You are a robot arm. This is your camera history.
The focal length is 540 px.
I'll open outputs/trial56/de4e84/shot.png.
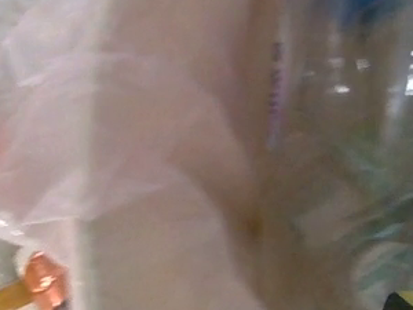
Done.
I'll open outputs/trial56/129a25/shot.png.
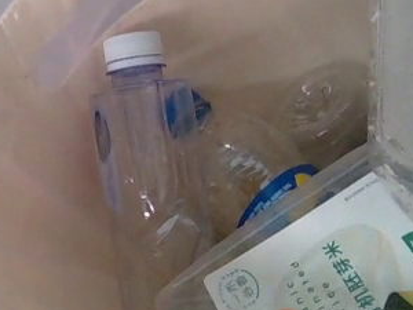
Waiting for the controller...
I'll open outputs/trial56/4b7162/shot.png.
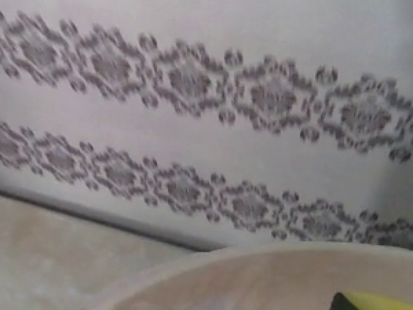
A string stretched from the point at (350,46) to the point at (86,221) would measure 0.322 m.
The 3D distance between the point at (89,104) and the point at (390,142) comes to 0.222 m.
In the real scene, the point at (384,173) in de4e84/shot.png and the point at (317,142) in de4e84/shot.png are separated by 0.021 m, point to point.
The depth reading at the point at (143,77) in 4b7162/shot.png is 0.395 m.
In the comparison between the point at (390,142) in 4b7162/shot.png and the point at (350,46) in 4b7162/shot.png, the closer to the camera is the point at (350,46) in 4b7162/shot.png.
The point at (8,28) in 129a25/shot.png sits 0.246 m from the camera.
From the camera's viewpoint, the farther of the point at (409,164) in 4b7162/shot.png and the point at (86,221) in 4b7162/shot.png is the point at (86,221) in 4b7162/shot.png.
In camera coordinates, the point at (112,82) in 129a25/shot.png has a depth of 0.289 m.
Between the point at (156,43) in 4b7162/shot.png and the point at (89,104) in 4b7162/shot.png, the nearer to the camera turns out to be the point at (156,43) in 4b7162/shot.png.
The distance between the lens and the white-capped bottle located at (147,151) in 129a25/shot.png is 0.286 m.
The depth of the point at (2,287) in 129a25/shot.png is 0.202 m.
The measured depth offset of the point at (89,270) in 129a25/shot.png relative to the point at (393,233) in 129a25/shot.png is 0.063 m.
